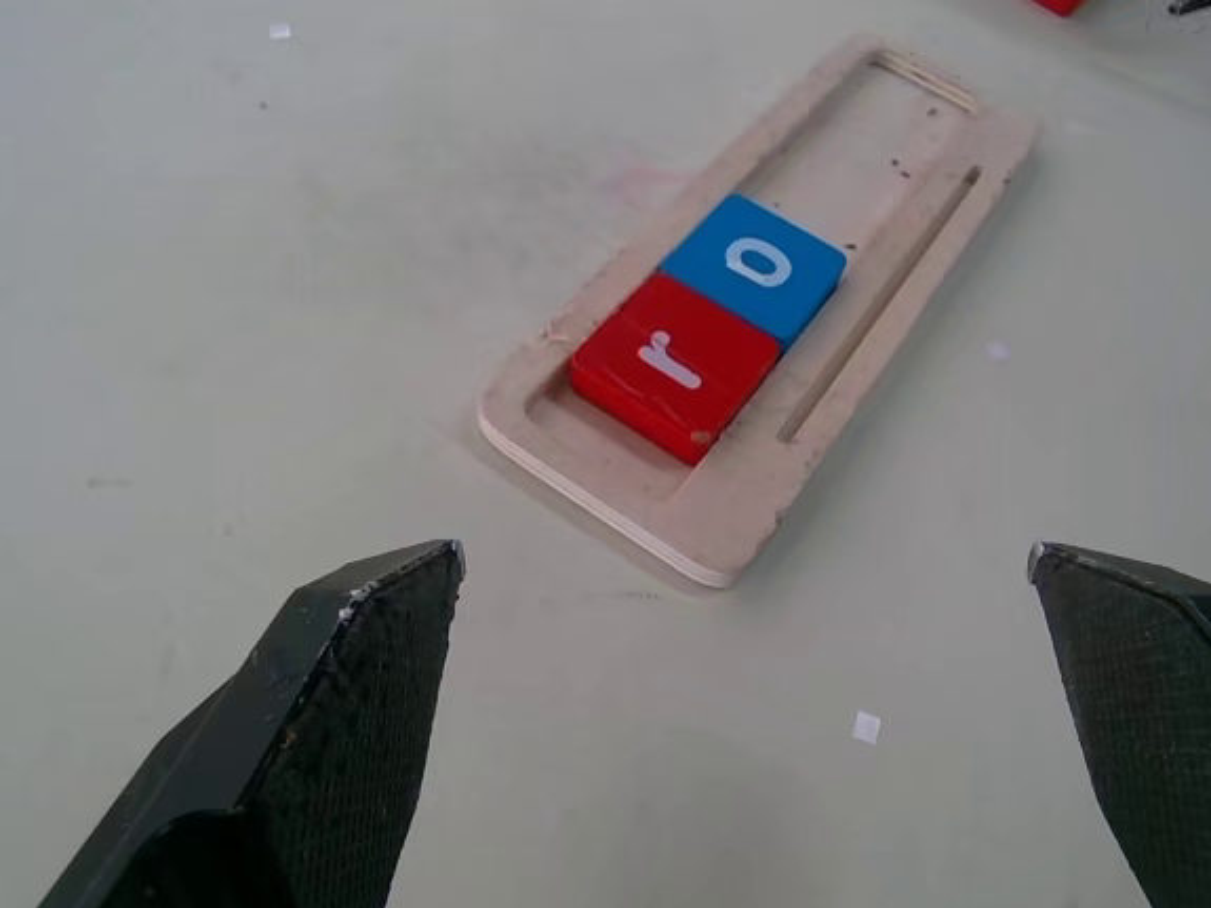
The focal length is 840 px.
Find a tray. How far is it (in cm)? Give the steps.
Position in the image: (843, 295)
Edges: (657, 213), (882, 369)
Size in the image = √((882 - 657)² + (369 - 213)²) = 274 px
Physical size ≈ 6.2 cm
Distance = focal length × physical size / size in the image = 840 × 6.2 / 274 = 19.0 cm
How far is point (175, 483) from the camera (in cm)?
14.5
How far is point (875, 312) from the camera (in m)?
0.187
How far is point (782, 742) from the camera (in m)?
0.141
